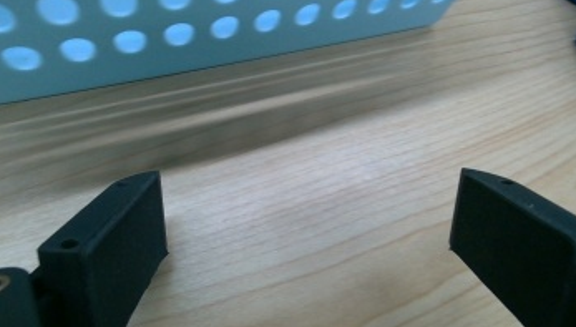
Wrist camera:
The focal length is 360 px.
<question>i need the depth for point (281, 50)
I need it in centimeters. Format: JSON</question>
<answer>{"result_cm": 14.2}</answer>
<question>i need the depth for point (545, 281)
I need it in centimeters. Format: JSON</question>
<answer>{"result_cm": 7.0}</answer>
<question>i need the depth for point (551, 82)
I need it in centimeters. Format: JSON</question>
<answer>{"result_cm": 17.1}</answer>
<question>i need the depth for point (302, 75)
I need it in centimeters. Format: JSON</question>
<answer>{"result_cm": 14.5}</answer>
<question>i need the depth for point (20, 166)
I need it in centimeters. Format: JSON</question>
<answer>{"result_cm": 10.9}</answer>
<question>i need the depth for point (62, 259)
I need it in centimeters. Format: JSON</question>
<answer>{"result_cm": 5.9}</answer>
